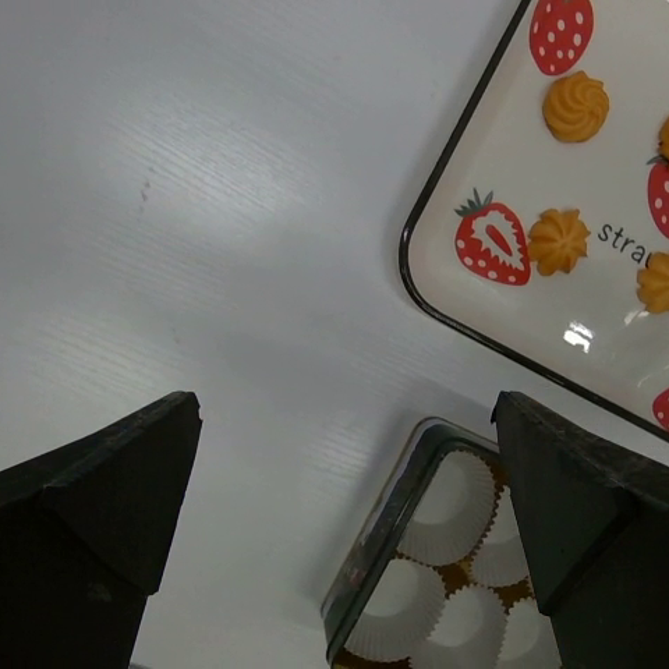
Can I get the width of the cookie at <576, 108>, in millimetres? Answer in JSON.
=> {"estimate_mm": 41}
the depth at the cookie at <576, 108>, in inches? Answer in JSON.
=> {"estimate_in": 13.0}
